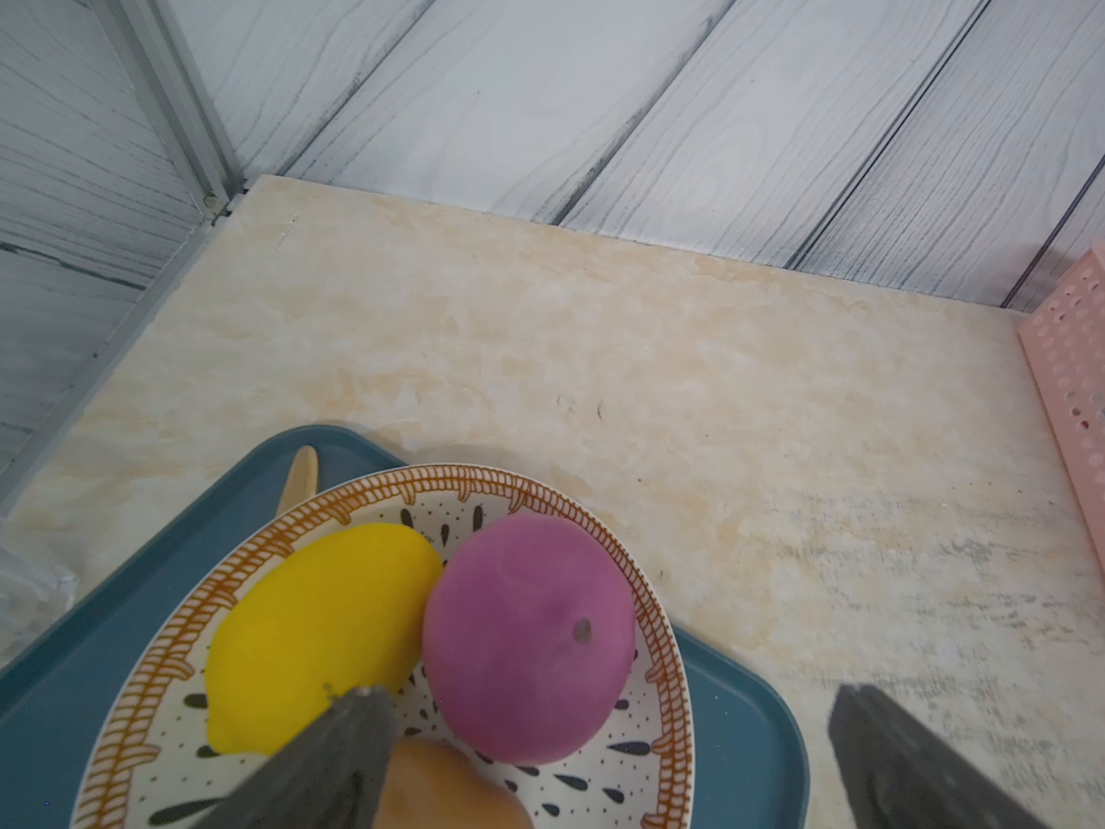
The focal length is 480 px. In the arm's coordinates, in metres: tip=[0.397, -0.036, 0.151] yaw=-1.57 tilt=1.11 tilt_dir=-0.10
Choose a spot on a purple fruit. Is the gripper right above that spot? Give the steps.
Purple fruit: at (529, 642)
Where the gripper would land: (550, 727)
Gap right in the picture ≈ -0.010 m
Gap up in the picture ≈ 0.021 m
Picture right, in the arm's axes = (cos(yaw), sin(yaw)) = (cos(-1.57), sin(-1.57)) = (0.001, -1.000)
Picture up, in the arm's axes = (-sin(yaw), cos(yaw)) = (1.000, 0.001)
Move = gap right * picture right + gap up * picture up = -0.010 * (0.001, -1.000) + 0.021 * (1.000, 0.001) = (0.021, 0.010) m
New position = tip + move = (0.397, -0.036) + (0.021, 0.010) = (0.418, -0.026) m
Distance to move = sqrt(0.021^2 + 0.010^2) = 0.023 m
Lined up (within 0.02 m)? 0.023 >= 0.02, so no
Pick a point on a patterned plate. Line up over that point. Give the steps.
Patterned plate: at (417, 489)
Where the gripper would land: (550, 727)
Gap right in the picture ≈ -0.064 m
Gap up in the picture ≈ 0.092 m
Picture right, in the arm's axes = (cos(yaw), sin(yaw)) = (cos(-1.57), sin(-1.57)) = (0.001, -1.000)
Picture up, in the arm's axes = (-sin(yaw), cos(yaw)) = (1.000, 0.001)
Move = gap right * picture right + gap up * picture up = -0.064 * (0.001, -1.000) + 0.092 * (1.000, 0.001) = (0.092, 0.064) m
New position = tip + move = (0.397, -0.036) + (0.092, 0.064) = (0.489, 0.028) m
Distance to move = sqrt(0.092^2 + 0.064^2) = 0.112 m
Lined up before the move (within 0.02 m)? 0.112 >= 0.02, so no
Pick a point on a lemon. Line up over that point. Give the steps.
Lemon: at (322, 626)
Where the gripper would land: (550, 727)
Gap right in the picture ≈ -0.081 m
Gap up in the picture ≈ 0.028 m
Picture right, in the arm's axes = (cos(yaw), sin(yaw)) = (cos(-1.57), sin(-1.57)) = (0.001, -1.000)
Picture up, in the arm's axes = (-sin(yaw), cos(yaw)) = (1.000, 0.001)
Move = gap right * picture right + gap up * picture up = -0.081 * (0.001, -1.000) + 0.028 * (1.000, 0.001) = (0.028, 0.081) m
New position = tip + move = (0.397, -0.036) + (0.028, 0.081) = (0.425, 0.045) m
Distance to move = sqrt(0.028^2 + 0.081^2) = 0.086 m
Lined up before the move (within 0.02 m)? 0.086 >= 0.02, so no
